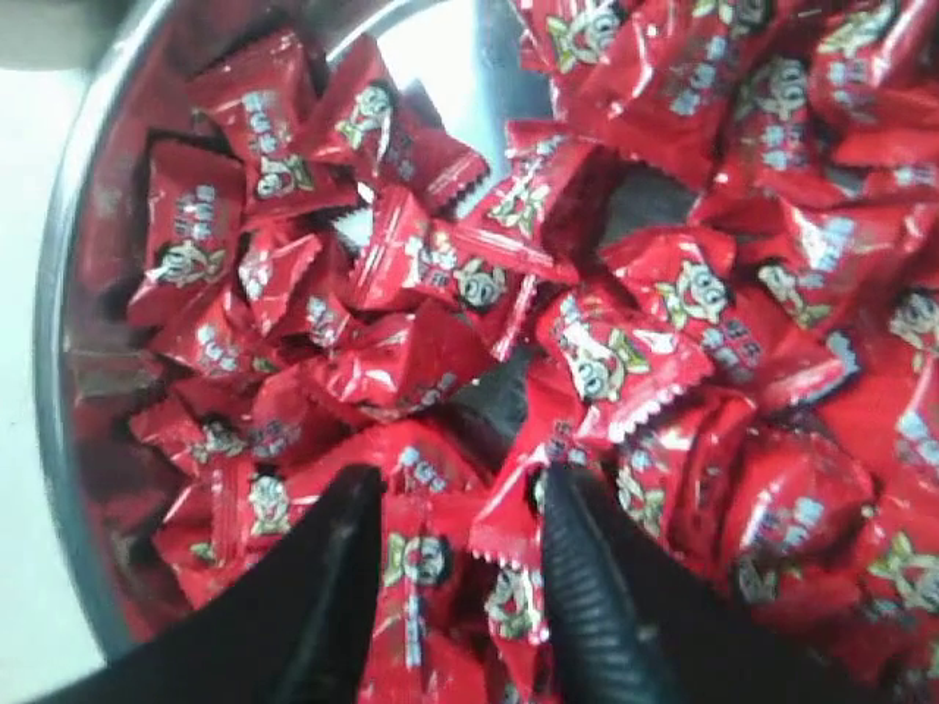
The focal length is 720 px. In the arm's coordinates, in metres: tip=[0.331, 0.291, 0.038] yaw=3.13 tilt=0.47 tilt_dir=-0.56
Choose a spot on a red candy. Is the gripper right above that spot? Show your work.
Red candy: pixel (258, 96)
Where the gripper would land: (527, 456)
Offset right in the image ≈ -0.070 m
Offset up in the image ≈ 0.077 m
Image right, in the arm's axes = (cos(yaw), sin(yaw)) = (cos(3.13), sin(3.13)) = (-1.000, 0.012)
Image up, in the arm's axes = (-sin(yaw), cos(yaw)) = (-0.012, -1.000)
Move = offset right * image right + offset up * image up = -0.070 * (-1.000, 0.012) + 0.077 * (-0.012, -1.000) = (0.069, -0.078) m
Goal = tip + move = (0.331, 0.291) + (0.069, -0.078) = (0.400, 0.213) m
Length of the move = sqrt(0.069^2 + (-0.078)^2) = 0.104 m
Lined up (within 0.02 m)? 0.104 >= 0.02, so no
